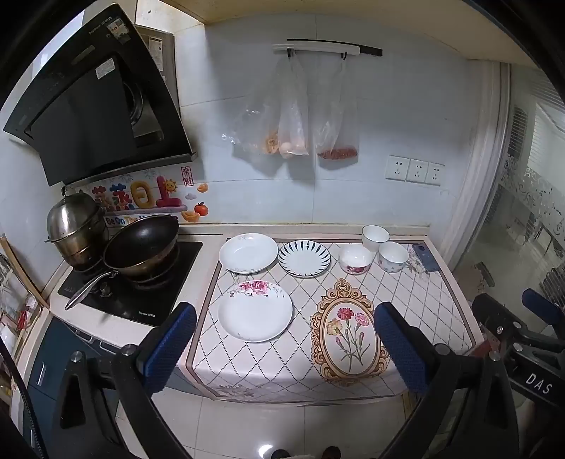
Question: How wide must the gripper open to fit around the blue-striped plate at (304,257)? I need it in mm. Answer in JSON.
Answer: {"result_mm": 182}

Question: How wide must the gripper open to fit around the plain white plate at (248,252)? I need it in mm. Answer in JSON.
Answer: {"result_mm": 210}

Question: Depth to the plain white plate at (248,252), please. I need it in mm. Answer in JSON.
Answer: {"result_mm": 781}

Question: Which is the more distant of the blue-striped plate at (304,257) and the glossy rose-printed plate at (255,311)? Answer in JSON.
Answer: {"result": "blue-striped plate"}

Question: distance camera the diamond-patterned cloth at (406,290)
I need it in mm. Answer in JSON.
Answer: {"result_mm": 610}

